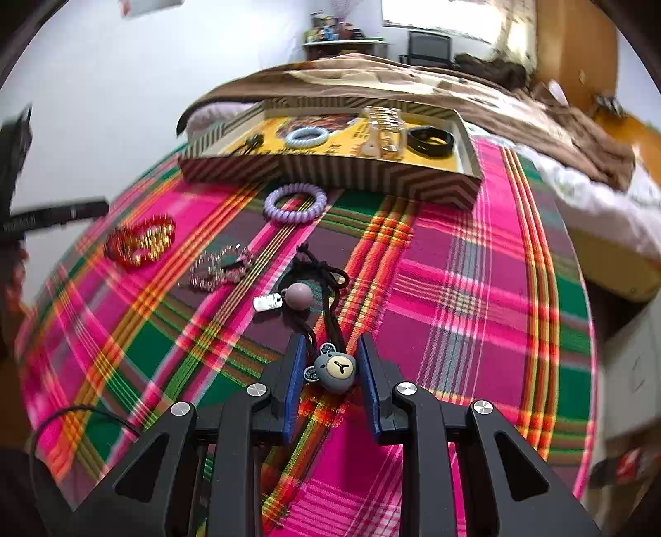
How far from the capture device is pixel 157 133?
1024 millimetres

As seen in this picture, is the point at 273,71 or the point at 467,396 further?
the point at 273,71

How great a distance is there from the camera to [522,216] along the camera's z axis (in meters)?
0.186

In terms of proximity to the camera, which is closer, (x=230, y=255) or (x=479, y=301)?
(x=479, y=301)

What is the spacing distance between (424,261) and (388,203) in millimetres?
66

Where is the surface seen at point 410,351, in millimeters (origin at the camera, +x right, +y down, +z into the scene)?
(43, 39, 125)

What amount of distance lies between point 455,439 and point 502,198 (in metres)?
0.234

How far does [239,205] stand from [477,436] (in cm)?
23.4

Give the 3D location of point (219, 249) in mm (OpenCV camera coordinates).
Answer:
(-84, -21, 183)

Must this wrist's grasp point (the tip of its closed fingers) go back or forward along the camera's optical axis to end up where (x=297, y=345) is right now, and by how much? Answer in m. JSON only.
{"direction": "back", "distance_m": 0.025}

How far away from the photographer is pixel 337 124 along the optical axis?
12.51 inches

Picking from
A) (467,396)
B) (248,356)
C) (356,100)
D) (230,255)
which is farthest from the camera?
(356,100)

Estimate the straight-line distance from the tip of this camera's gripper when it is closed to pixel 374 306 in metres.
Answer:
0.035

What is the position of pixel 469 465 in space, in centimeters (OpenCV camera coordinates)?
(4.2, 5.6, 5.2)

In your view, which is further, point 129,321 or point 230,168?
point 230,168

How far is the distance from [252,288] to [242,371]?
0.055m

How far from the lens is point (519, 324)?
4.92 inches

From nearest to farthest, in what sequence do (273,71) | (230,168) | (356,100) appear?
(230,168)
(356,100)
(273,71)

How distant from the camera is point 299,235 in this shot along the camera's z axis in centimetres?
18.4

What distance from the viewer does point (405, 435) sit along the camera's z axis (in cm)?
6.4

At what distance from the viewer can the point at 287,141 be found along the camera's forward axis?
0.274 metres

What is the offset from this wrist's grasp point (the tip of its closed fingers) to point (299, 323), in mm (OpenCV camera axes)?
(-17, -11, 11)

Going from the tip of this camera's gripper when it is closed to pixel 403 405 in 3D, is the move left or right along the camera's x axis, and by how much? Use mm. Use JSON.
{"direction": "right", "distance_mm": 23}

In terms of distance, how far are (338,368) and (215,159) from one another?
9.18 inches

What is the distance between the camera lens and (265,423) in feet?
0.218

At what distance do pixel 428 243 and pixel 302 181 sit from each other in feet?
0.416

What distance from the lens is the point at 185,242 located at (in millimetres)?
193
